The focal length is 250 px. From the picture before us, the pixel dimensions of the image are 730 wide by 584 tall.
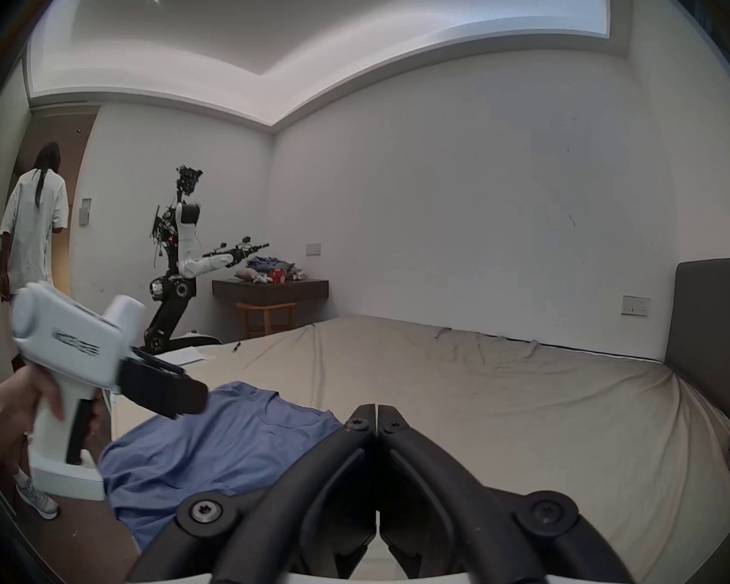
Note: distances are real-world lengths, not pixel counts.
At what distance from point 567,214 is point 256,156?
2732 mm

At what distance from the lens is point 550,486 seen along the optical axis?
0.257 m

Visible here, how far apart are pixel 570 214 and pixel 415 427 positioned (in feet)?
4.020

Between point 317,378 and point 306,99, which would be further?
point 306,99

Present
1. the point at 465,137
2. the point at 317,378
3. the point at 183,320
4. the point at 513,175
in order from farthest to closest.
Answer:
1. the point at 183,320
2. the point at 465,137
3. the point at 513,175
4. the point at 317,378

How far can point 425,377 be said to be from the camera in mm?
761

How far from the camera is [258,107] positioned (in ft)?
6.637

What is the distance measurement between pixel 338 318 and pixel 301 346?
0.581 metres

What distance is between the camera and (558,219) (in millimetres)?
967

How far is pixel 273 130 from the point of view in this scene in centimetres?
226.0

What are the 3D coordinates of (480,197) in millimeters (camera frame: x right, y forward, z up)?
(630, 1215, 530)

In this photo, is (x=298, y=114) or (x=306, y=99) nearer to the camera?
(x=306, y=99)

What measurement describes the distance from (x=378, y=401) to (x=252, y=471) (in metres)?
0.373

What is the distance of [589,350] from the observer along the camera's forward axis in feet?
2.916

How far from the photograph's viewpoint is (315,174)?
1.979 metres

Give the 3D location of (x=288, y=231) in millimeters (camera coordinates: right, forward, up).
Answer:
(-717, 2237, 572)

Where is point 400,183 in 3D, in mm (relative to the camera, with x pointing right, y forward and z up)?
(226, 1510, 705)

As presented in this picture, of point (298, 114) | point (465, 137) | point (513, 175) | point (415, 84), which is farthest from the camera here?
point (298, 114)

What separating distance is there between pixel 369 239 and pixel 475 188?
0.774m

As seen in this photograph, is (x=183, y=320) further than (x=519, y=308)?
Yes

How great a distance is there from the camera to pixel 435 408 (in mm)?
576

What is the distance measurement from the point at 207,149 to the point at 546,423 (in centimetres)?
291.7

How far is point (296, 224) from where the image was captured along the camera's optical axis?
216.7cm
